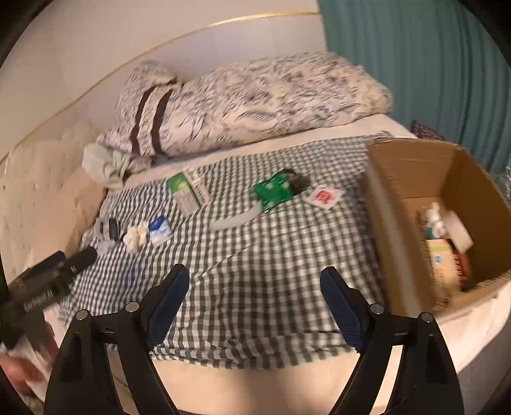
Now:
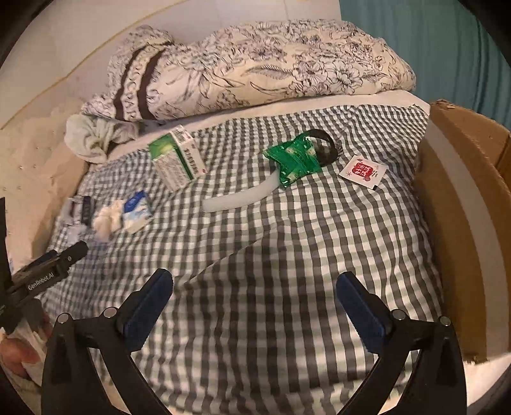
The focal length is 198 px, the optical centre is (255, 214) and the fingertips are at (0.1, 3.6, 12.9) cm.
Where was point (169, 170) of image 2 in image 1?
[184, 201]
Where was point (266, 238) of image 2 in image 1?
[252, 246]
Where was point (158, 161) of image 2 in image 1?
[176, 194]
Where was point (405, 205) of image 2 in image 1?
[354, 219]
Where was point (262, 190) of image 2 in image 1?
[250, 215]
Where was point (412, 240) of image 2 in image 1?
[356, 244]
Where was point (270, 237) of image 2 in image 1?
[254, 246]
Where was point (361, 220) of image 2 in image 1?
[318, 232]
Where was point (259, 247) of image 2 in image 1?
[247, 252]
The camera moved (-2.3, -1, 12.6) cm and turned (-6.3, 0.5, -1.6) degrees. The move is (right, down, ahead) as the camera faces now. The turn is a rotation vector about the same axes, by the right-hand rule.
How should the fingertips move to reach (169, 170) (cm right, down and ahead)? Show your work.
In image 1: (184, 201)
Lens distortion: too large to triangulate
Depth by eye ≈ 29.8 cm
Right of the camera ≈ -14.2 cm
Down from the camera ≈ -7.2 cm
Offset = (right, down, depth) - fingertips = (-14.2, -7.2, 29.8) - (0.1, 3.6, 12.9) = (-14.3, -10.8, 16.9) cm
Between the fingers? no
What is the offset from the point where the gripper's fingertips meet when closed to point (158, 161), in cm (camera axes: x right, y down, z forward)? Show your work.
In image 1: (176, 194)
Lens distortion: too large to triangulate
Depth by eye ≈ 27.6 cm
Right of the camera ≈ -15.3 cm
Down from the camera ≈ -8.4 cm
Offset = (right, down, depth) - fingertips = (-15.3, -8.4, 27.6) - (0.1, 3.6, 12.9) = (-15.4, -12.0, 14.7) cm
Between the fingers? no
